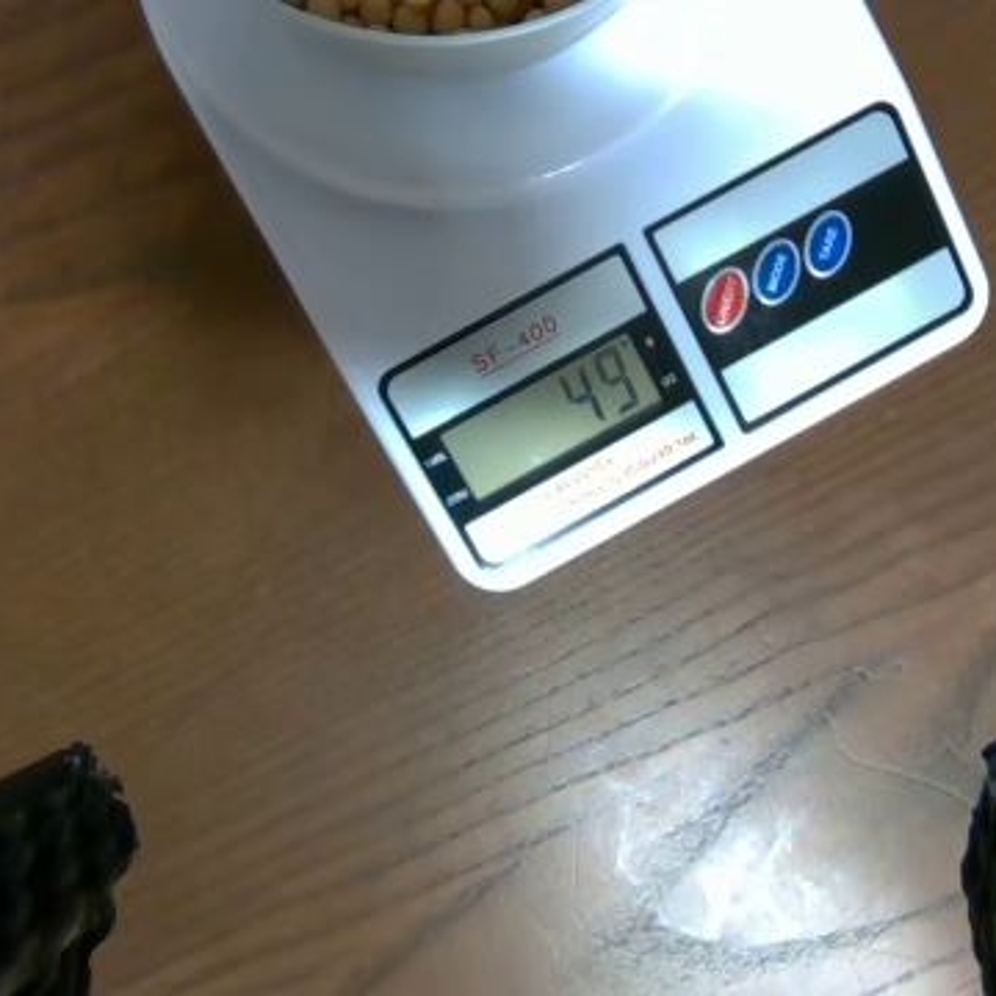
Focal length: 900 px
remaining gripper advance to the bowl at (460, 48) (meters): 0.118
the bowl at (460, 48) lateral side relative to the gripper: left
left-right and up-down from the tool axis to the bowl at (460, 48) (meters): left 0.017, up 0.075
